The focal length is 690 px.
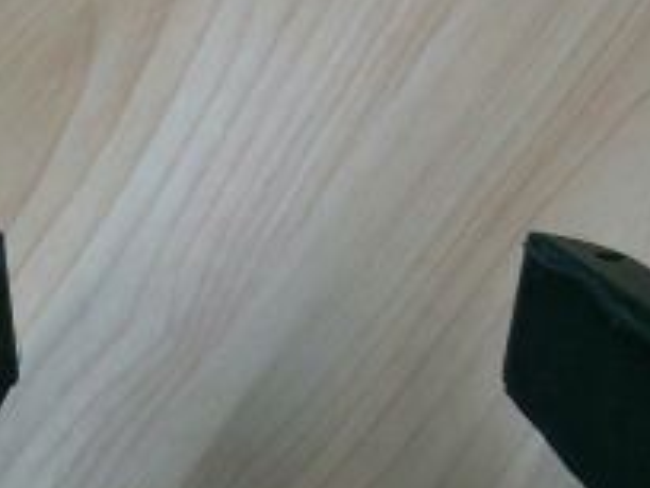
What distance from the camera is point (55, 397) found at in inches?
5.30

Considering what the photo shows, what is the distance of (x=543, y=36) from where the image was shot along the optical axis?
160 mm

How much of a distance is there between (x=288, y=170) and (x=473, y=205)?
1.52 inches

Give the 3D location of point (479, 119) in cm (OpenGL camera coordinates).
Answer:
(3.1, 2.6, -15.3)

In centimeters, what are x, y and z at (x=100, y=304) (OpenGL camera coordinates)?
(-4.8, -1.3, -14.2)

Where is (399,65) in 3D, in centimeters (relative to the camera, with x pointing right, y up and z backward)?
(1.6, 3.9, -16.1)

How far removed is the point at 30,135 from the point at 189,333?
0.07 metres

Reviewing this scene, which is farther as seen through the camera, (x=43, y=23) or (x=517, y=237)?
(x=43, y=23)

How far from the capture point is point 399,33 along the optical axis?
16.4cm

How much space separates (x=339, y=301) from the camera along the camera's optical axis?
139mm

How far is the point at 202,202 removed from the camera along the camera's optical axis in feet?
0.49

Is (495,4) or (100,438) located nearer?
(100,438)

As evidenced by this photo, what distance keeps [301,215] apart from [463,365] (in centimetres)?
4.4

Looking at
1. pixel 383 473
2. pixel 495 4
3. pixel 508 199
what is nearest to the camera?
pixel 383 473

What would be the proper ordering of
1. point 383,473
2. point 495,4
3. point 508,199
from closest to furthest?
point 383,473 → point 508,199 → point 495,4

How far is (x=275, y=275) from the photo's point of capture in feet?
0.47

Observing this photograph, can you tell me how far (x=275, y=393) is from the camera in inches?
5.18

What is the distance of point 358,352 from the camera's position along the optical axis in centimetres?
13.4

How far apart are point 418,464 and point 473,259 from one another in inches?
1.60

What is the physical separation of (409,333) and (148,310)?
0.174 ft

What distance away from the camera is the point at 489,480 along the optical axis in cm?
12.3

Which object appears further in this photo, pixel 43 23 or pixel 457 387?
pixel 43 23

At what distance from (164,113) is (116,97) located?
1.4 cm
